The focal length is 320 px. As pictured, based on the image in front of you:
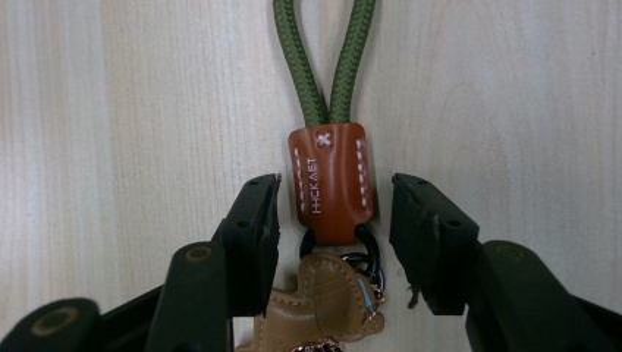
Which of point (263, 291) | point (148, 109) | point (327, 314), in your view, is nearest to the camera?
point (263, 291)

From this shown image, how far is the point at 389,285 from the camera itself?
4.42 inches

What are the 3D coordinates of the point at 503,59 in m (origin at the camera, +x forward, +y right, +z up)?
(0.106, 0.065, 0.039)

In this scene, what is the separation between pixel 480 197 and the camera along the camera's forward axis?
0.11 m

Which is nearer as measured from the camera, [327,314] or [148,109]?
[327,314]

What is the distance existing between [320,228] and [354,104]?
0.144ft

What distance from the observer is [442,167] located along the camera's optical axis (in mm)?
110

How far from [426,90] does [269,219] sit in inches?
2.75

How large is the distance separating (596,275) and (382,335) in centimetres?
7.5

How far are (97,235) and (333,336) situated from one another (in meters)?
0.10

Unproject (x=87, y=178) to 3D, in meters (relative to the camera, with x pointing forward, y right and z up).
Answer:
(0.121, -0.086, -0.001)

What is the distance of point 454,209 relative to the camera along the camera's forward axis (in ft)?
0.24

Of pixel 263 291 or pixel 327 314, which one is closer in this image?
pixel 263 291

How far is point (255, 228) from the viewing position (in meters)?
0.07

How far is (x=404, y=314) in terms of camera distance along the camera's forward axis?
11.2 centimetres

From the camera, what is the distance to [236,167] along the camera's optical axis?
116 mm

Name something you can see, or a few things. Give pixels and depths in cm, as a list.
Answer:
- tan leather charm (323, 307): 9.5 cm

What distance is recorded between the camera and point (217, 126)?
4.56 inches
